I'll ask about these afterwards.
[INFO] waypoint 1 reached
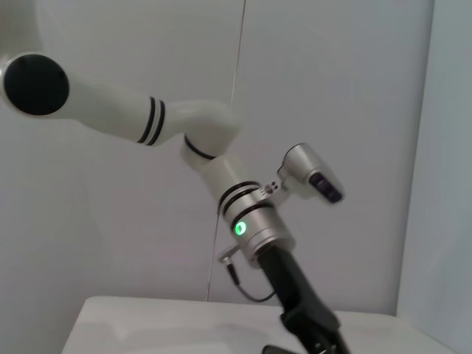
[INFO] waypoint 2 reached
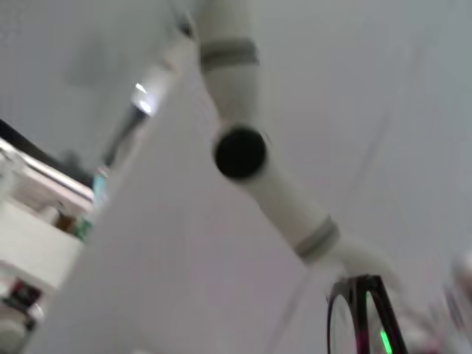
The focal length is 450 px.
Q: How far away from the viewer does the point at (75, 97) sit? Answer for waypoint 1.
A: 43.6 centimetres
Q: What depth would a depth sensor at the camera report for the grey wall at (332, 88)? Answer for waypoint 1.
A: 85.2 centimetres
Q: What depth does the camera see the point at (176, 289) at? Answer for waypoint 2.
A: 80.4 centimetres
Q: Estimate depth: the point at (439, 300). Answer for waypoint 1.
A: 82.5 centimetres
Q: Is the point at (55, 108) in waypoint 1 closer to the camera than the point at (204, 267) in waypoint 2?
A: Yes
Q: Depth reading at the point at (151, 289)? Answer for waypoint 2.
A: 80.0 centimetres
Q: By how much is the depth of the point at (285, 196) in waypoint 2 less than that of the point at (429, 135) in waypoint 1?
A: 45.6 centimetres
